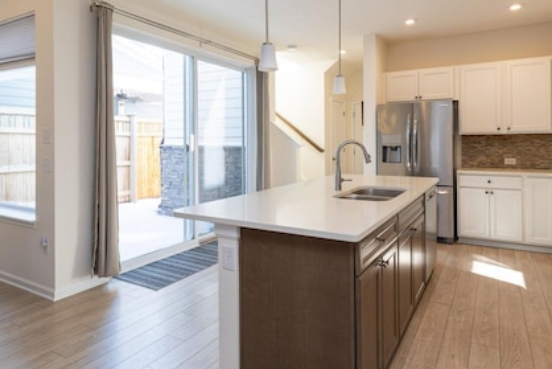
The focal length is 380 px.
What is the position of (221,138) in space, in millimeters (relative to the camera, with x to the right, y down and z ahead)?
(-744, -637, 5266)

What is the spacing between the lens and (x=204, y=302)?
122 inches

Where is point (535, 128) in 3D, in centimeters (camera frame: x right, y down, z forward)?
(307, -66, 440)

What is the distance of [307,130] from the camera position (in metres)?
7.01

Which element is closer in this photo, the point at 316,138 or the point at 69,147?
the point at 69,147

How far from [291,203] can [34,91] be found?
2.59 meters

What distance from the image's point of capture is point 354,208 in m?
2.02

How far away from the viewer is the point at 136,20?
12.3 feet

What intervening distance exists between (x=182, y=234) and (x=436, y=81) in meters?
3.79

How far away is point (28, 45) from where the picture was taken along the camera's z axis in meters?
3.39

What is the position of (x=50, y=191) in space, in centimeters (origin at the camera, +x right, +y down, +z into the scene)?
(-185, 5, 321)

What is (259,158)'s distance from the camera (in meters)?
5.51

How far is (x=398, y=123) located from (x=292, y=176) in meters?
2.04

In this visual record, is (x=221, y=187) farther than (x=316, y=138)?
No

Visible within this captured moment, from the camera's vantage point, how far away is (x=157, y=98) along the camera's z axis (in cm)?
448

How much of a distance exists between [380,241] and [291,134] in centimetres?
520

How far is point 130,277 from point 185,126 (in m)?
1.86

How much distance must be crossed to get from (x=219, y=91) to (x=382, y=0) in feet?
7.78

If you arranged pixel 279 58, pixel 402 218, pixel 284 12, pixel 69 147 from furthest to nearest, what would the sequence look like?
pixel 279 58, pixel 284 12, pixel 69 147, pixel 402 218

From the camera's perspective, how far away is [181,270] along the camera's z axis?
3.89m

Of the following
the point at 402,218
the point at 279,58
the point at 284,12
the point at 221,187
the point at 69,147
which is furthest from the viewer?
the point at 279,58

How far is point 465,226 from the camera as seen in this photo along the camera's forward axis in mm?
4662

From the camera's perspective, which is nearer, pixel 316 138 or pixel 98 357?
pixel 98 357
